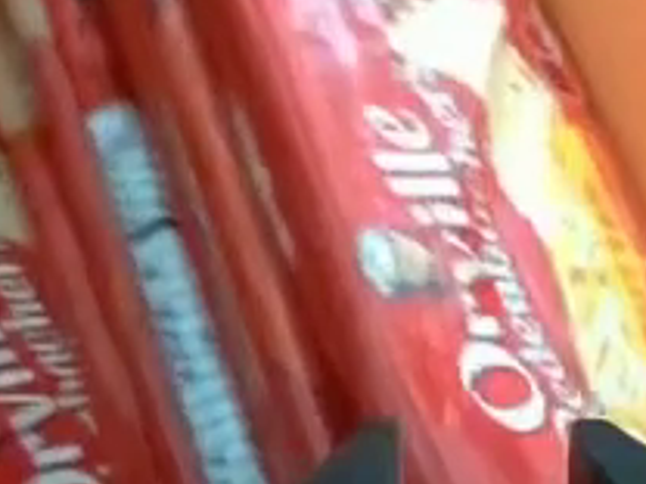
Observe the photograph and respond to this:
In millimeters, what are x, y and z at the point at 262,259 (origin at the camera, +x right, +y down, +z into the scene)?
(-8, 2, 142)

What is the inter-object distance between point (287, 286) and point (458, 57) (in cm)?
5.4

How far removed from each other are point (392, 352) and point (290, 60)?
0.144 ft

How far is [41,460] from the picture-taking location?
0.177 metres

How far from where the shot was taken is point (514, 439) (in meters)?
0.131

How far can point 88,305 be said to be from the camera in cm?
18.3

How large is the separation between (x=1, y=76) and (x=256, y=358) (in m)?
0.093

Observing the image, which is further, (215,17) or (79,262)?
(79,262)

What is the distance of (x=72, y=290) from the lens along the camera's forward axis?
0.187m

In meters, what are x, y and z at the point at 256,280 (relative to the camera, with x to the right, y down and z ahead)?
(-0.009, 0.006, 0.142)

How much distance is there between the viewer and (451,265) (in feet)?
0.462

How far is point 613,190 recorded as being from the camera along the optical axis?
18.7cm

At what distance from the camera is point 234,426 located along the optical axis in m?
0.150

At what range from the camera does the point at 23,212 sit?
0.653 ft

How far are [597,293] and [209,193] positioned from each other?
0.222 ft

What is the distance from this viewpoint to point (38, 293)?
19.3cm

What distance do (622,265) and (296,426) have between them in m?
0.073

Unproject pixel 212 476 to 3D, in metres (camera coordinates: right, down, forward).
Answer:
(-0.016, 0.034, 0.148)

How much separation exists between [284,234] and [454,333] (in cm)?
2.7
